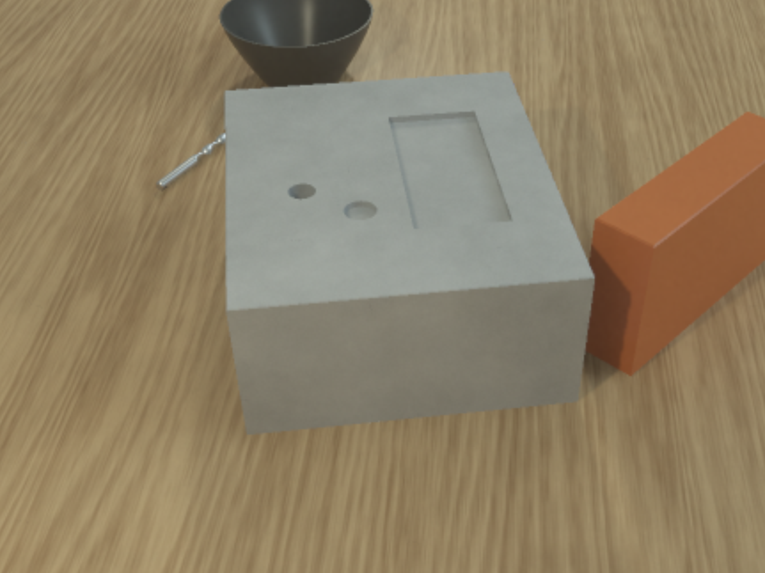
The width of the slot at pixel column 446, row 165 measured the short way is 4.3 cm.
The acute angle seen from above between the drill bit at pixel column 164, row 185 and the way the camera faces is 32 deg.
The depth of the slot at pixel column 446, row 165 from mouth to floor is 0.3 cm.
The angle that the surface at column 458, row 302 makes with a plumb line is 0 deg.
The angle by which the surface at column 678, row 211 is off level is 1 deg.
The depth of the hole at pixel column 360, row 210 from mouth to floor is 0.3 cm.
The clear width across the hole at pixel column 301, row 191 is 1.3 cm.
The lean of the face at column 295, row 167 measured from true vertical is 90 deg.
